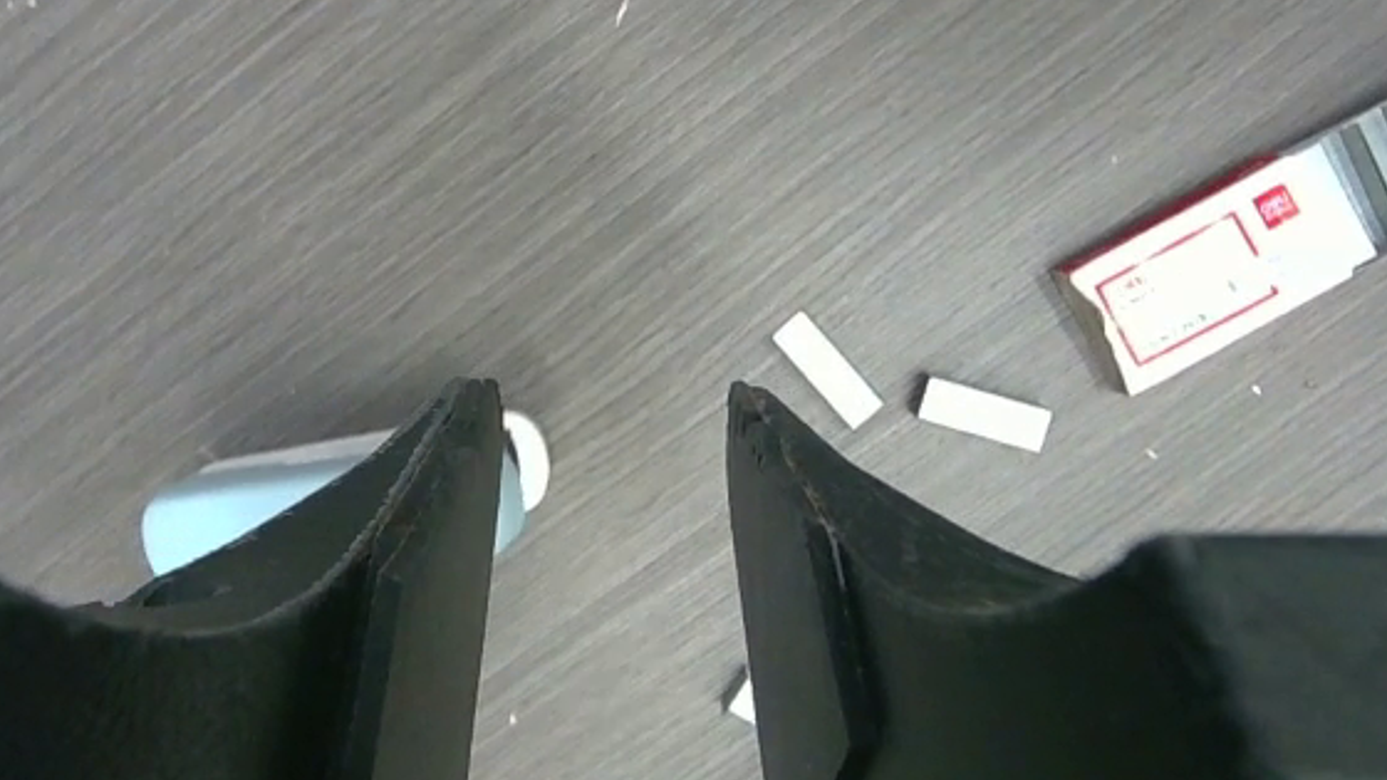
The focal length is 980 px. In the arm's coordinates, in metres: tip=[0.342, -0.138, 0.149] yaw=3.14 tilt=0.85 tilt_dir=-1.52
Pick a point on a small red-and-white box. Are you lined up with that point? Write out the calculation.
Small red-and-white box: at (1259, 243)
Spot straight below the gripper: (640, 330)
Gap right in the picture ≈ 0.169 m
Gap up in the picture ≈ 0.025 m
Picture right, in the arm's axes = (cos(yaw), sin(yaw)) = (cos(3.14), sin(3.14)) = (-1.000, 0.002)
Picture up, in the arm's axes = (-sin(yaw), cos(yaw)) = (-0.002, -1.000)
Move = gap right · picture right + gap up · picture up = 0.169 · (-1.000, 0.002) + 0.025 · (-0.002, -1.000) = (-0.169, -0.025) m
Target = tip + move = (0.342, -0.138) + (-0.169, -0.025) = (0.173, -0.163) m
Length of the move = √((-0.169)² + (-0.025)²) = 0.171 m
Lined up (within 0.02 m)? 0.171 ≥ 0.02, so no
